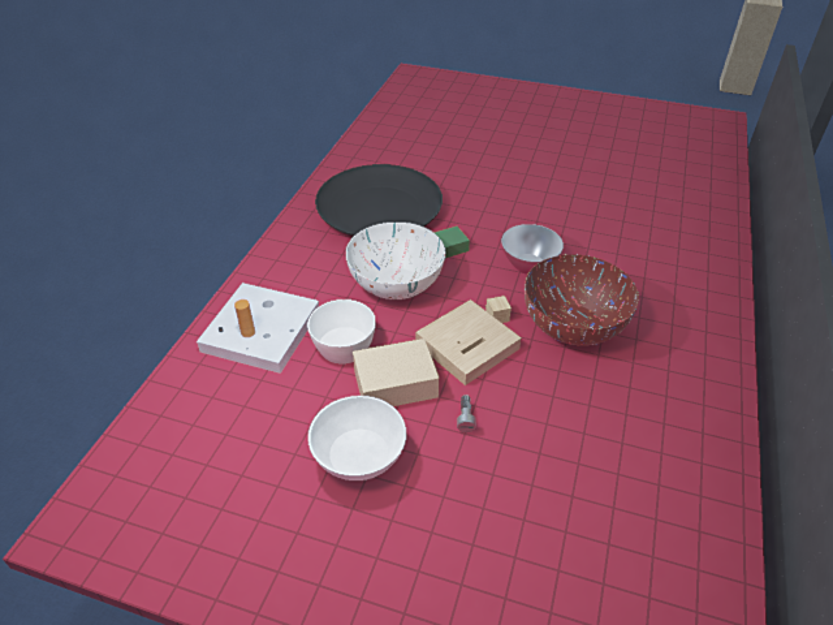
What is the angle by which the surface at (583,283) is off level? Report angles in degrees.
55
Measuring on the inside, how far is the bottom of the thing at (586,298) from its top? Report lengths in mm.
81
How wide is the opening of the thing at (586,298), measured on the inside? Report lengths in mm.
189
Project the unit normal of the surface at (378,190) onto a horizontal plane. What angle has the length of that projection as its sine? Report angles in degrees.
3
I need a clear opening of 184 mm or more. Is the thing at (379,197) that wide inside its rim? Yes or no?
Yes.
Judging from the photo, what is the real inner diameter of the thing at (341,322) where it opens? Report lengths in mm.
109
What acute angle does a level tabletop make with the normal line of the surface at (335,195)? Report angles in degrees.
65
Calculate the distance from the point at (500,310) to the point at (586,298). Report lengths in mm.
172
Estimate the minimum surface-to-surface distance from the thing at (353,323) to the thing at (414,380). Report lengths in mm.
7
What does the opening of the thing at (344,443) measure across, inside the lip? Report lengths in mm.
135
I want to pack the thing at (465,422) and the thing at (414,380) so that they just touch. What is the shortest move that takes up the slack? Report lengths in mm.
37
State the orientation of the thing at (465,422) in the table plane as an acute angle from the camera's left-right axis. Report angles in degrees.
89
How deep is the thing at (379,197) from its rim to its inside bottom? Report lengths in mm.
30
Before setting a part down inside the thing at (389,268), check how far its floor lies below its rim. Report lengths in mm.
75
